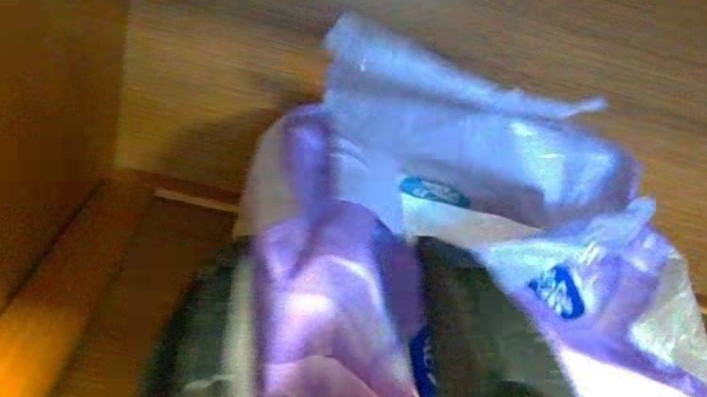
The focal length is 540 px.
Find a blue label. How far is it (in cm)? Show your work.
Location: (556, 287)
Edge pixels: (545, 272), (573, 317)
Apparent span = √((573 - 545)² + (317 - 272)²) = 53 px
Real span ≈ 1.2 cm
Distance = focal length · real span / apparent span = 540 · 1.2 / 53 = 12.2 cm
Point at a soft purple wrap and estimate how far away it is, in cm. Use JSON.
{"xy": [416, 149], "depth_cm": 14.8}
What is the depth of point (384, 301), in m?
0.104
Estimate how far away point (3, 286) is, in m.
0.183
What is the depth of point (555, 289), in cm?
12.7
